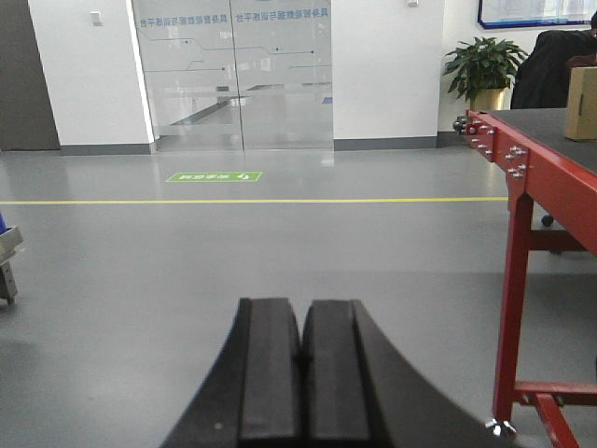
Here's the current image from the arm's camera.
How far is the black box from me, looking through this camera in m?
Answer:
This image doesn't seem to have a black box in it.
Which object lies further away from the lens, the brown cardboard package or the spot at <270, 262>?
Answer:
I think the spot at <270, 262>.
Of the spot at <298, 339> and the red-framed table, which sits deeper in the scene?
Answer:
Looks like the red-framed table.
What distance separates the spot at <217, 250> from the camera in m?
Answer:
Depth: 2.39 metres.
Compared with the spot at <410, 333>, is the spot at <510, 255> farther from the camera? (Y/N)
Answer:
N
